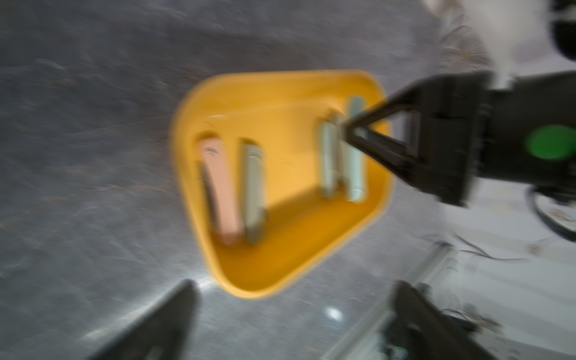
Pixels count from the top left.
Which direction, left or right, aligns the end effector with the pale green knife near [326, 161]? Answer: right
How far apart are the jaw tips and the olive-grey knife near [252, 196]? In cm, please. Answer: 12.9
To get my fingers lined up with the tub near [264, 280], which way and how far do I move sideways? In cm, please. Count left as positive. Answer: 2.3
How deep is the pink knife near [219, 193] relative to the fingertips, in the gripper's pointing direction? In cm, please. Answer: 10.3
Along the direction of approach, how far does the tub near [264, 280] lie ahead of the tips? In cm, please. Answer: 5.6
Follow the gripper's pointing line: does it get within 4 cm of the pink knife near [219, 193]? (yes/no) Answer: No
